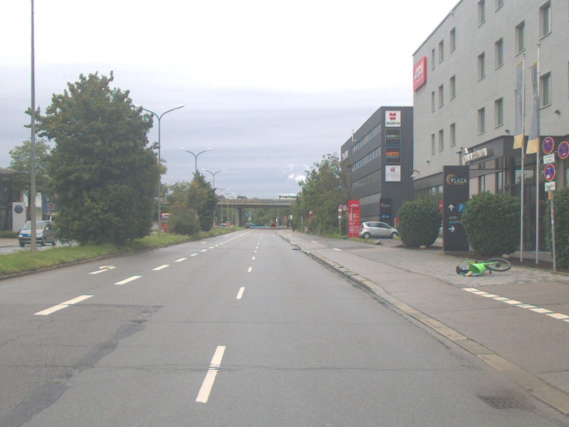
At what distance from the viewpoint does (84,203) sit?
33.3m

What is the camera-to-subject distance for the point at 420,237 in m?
39.2

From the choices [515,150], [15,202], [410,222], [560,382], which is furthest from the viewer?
[15,202]

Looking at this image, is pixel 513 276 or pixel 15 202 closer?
pixel 513 276

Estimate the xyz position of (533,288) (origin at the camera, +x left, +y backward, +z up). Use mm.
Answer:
(-5209, -14665, -1493)

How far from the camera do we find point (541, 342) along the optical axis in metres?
8.81

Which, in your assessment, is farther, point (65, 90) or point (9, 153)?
point (9, 153)

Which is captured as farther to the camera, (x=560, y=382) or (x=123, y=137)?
(x=123, y=137)

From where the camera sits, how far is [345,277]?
68.4 ft

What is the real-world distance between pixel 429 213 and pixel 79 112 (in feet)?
62.7

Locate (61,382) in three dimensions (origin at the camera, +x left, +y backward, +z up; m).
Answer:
(2.17, -6.82, -1.57)

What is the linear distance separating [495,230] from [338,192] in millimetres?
53000

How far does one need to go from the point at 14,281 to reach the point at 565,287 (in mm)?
13342

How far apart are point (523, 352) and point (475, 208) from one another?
1913 cm

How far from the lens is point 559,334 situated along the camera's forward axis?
9.25 m

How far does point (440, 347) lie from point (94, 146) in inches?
1060

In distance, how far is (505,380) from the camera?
716cm

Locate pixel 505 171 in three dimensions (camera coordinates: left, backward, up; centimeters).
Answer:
(-1199, -3811, 215)

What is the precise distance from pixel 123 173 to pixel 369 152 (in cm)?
4378

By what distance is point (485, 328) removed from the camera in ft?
33.4

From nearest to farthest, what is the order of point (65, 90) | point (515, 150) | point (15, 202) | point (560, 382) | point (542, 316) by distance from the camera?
point (560, 382) < point (542, 316) < point (515, 150) < point (65, 90) < point (15, 202)

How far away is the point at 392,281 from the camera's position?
17554mm

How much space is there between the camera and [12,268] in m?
19.5
